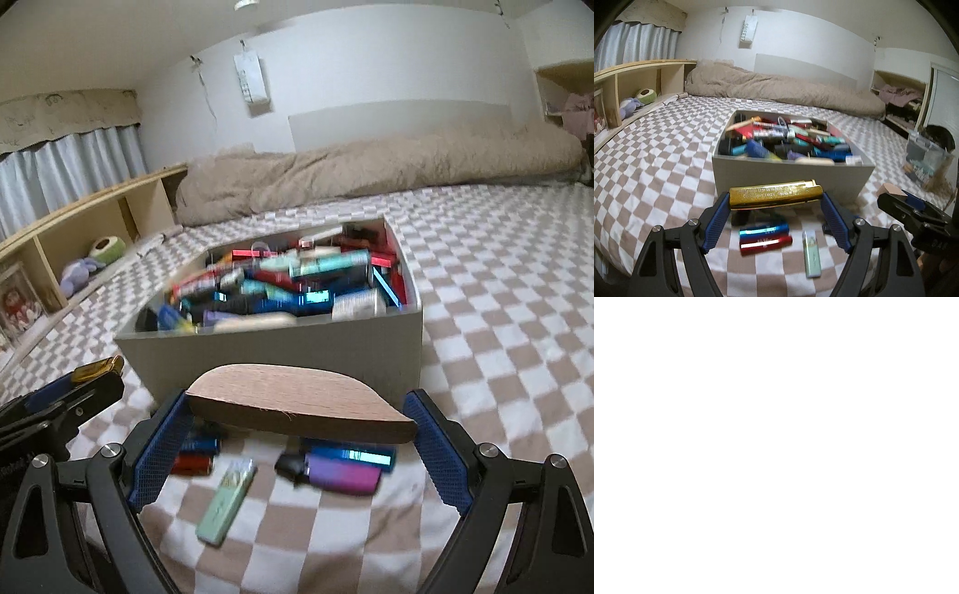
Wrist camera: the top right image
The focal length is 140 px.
I'm about to grab the gold glittery bar seen at (774, 194). How wide is it? I need it in cm. Round it. Return JSON.
=> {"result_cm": 2}
quick check: the pale green lighter seen at (812, 256) or the beige duvet seen at (777, 87) closer to cam? Return JSON.
=> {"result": "pale green lighter"}
